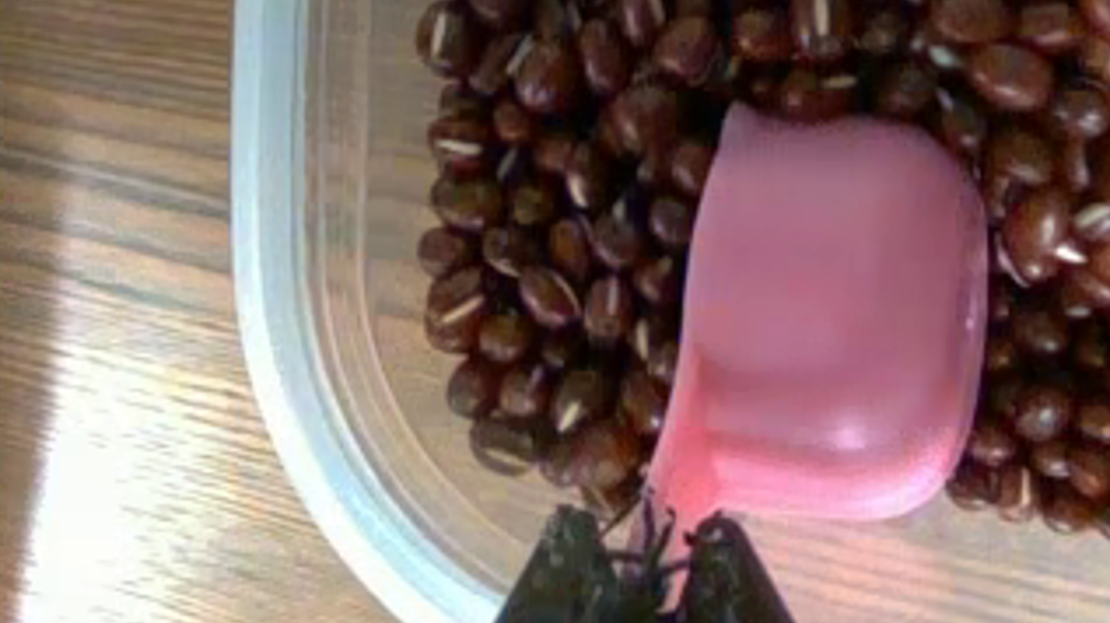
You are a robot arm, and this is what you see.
The width of the pink scoop at pixel (835,285) is 30 millimeters.
Relative to the camera, the pink scoop at pixel (835,285) sits at a depth of 109 millimeters.
